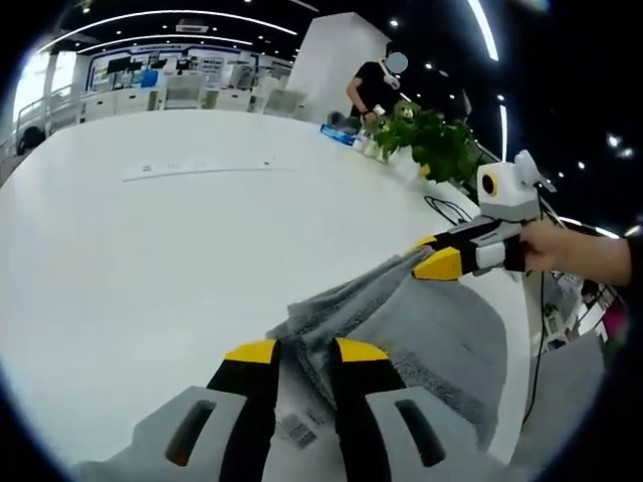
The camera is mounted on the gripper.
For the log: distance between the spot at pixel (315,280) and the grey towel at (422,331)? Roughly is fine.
108 mm
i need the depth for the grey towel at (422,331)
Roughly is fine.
161 mm
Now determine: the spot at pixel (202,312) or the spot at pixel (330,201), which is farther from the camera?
the spot at pixel (330,201)
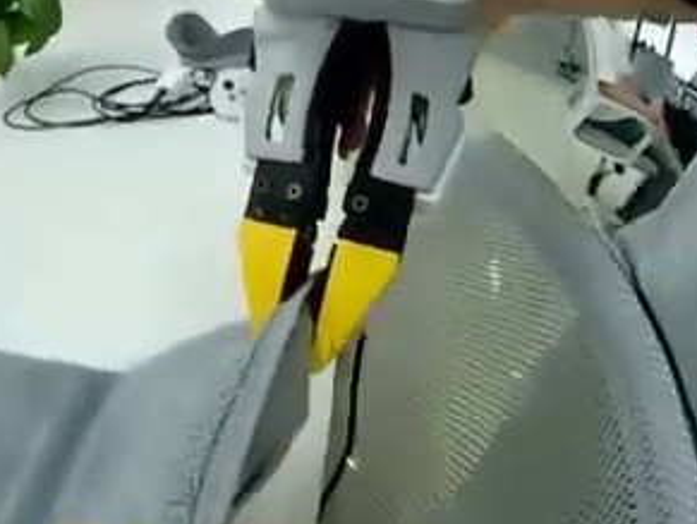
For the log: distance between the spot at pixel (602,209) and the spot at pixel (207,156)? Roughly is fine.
2470 mm
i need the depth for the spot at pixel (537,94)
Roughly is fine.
4436 mm
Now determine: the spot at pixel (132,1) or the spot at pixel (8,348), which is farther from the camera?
the spot at pixel (132,1)
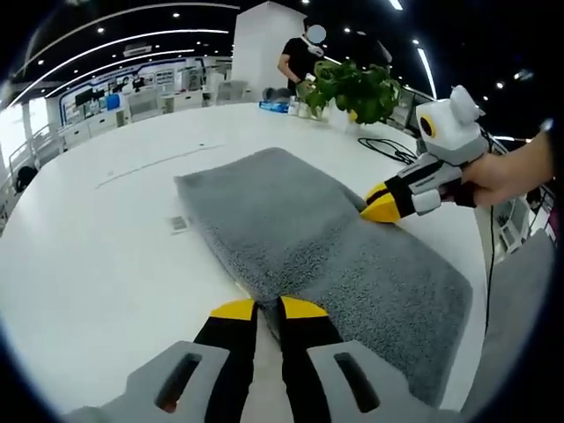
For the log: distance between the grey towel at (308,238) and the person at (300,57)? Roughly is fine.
1623 mm
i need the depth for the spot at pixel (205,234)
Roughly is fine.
155 mm
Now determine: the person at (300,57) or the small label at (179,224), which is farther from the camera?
the person
